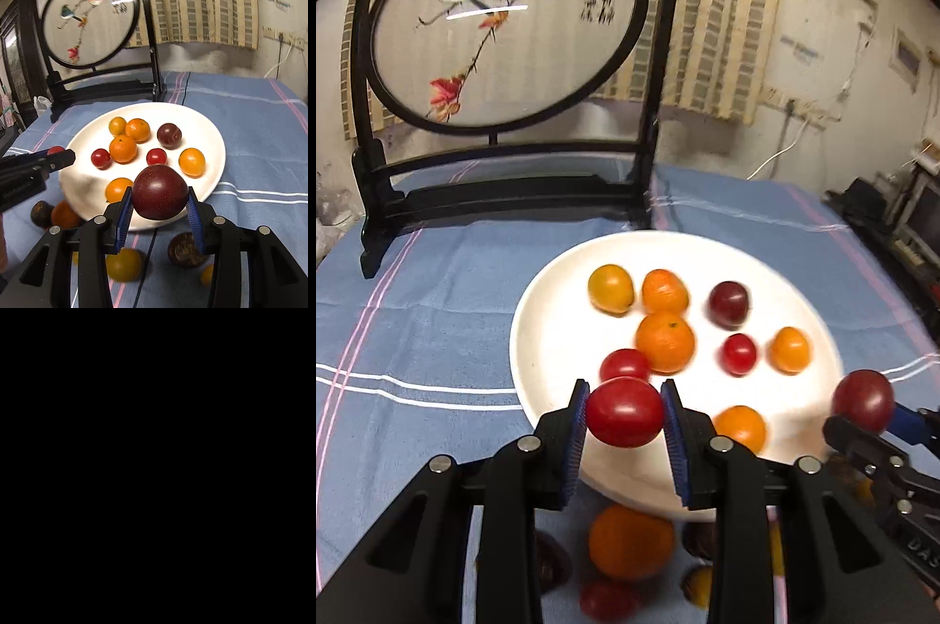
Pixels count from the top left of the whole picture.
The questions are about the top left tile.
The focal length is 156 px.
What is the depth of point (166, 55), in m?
0.888
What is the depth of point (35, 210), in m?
0.167
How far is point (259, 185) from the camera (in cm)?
18.7
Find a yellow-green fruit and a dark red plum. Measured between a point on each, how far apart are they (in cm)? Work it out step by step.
Yellow-green fruit: at (122, 265), depth ≈ 11.4 cm
Dark red plum: at (159, 191), depth ≈ 9.5 cm
Offset across the image ≈ 8.8 cm
Depth offset = 11.4 − 9.5 = 1.9 cm
Distance = √(offset across the image² + depth offset²) = √(8.8² + 1.9²) = 9.0 cm
